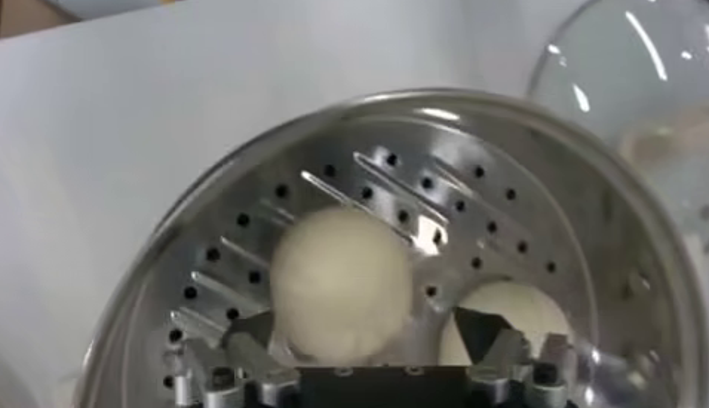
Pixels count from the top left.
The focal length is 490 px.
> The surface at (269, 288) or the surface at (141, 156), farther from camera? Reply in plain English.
Of the surface at (269, 288) and the surface at (141, 156), the camera is farther from the surface at (141, 156).
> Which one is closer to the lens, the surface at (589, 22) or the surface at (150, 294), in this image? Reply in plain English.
Looking at the surface at (589, 22) and the surface at (150, 294), what sits nearer the lens is the surface at (150, 294).
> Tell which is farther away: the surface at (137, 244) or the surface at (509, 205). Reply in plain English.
Comparing how far the surface at (137, 244) and the surface at (509, 205) are from the camera, the farther is the surface at (137, 244).
